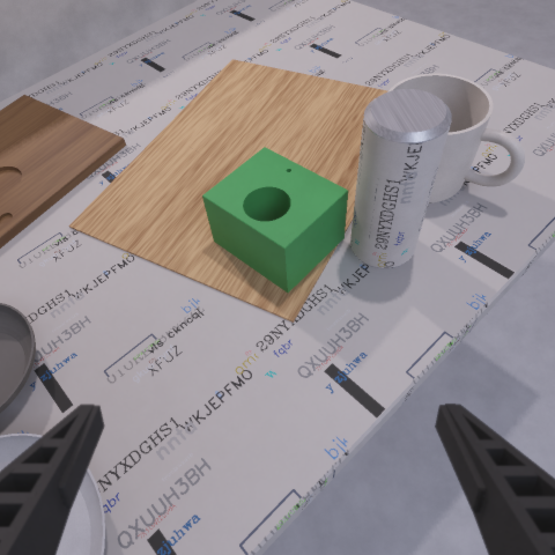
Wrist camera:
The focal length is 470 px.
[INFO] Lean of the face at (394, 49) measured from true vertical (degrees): 90°
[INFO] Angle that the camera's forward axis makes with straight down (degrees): 36°
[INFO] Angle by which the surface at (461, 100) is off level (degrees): 89°
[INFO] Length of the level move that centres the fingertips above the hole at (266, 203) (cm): 20.9 centimeters
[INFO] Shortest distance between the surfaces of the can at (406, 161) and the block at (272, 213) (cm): 0.6 centimeters
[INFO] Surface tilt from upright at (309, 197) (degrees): 90°
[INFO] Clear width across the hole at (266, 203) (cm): 3.7 centimeters
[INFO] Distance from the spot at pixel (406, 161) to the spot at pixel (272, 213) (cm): 13.2 centimeters
